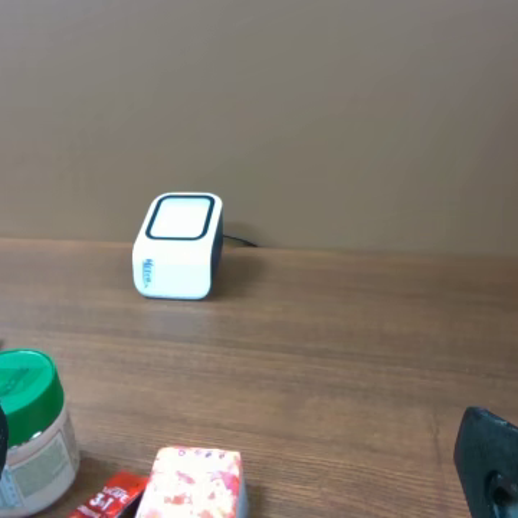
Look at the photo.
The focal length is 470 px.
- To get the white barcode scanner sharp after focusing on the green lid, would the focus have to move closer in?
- No.
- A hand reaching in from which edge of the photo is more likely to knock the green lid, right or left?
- Left.
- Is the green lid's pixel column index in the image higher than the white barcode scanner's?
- No.
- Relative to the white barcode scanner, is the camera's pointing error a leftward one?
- No.
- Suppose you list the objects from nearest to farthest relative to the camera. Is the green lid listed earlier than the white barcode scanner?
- Yes.
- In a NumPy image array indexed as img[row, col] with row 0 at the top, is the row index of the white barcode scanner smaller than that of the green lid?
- Yes.
